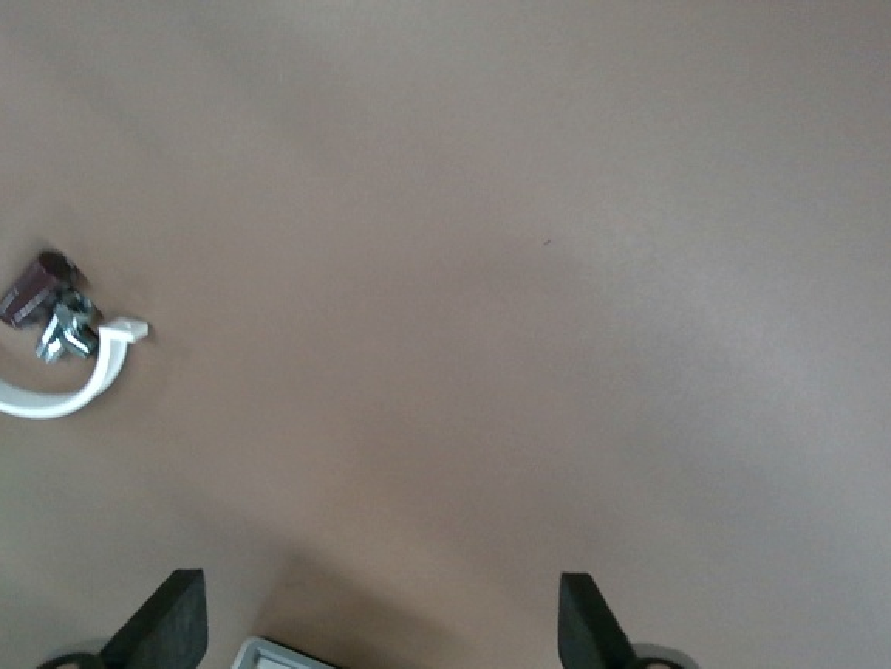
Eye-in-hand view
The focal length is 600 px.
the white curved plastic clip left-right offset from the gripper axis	Left: 31.7 cm.
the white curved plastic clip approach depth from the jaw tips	31.8 cm.
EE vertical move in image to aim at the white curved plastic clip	Up.
